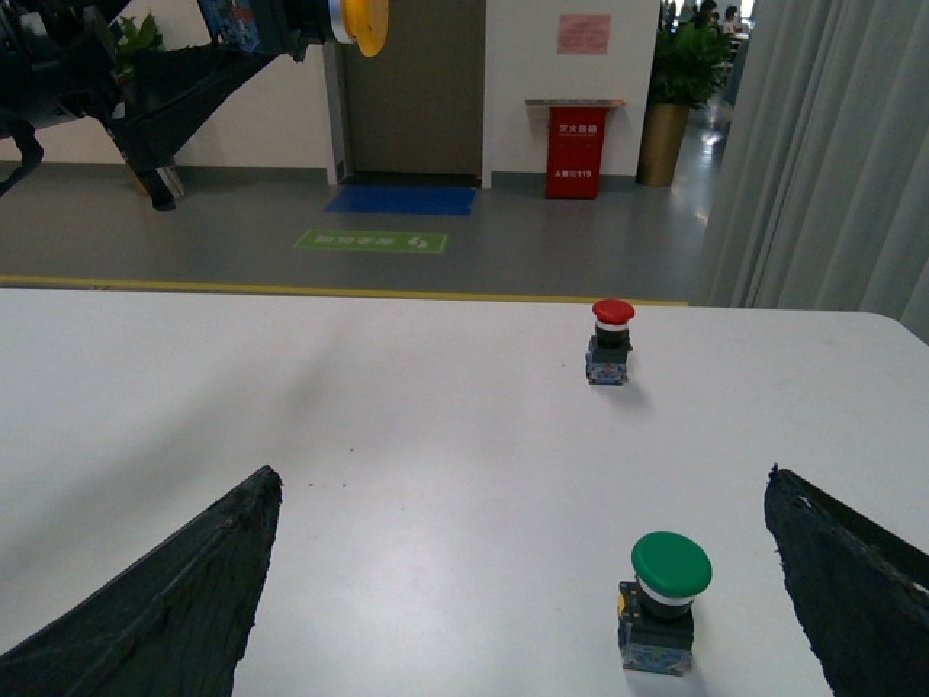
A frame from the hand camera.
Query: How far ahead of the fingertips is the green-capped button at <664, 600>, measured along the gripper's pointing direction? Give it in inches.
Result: Close to 3.9 inches.
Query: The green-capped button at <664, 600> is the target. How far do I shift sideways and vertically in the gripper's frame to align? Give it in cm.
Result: It's 8.5 centimetres right and 16.5 centimetres down.
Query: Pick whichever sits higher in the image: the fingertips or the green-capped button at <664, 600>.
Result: In the image, the fingertips appear higher than the green-capped button at <664, 600>.
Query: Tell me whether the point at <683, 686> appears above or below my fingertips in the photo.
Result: The point at <683, 686> appears below the fingertips in the photo.
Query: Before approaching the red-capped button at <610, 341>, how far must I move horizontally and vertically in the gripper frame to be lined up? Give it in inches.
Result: The gripper should go 4.8 inches right and 7.2 inches down.
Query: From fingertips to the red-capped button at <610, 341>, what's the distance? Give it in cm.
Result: Around 44.2 centimetres to the red-capped button at <610, 341>.
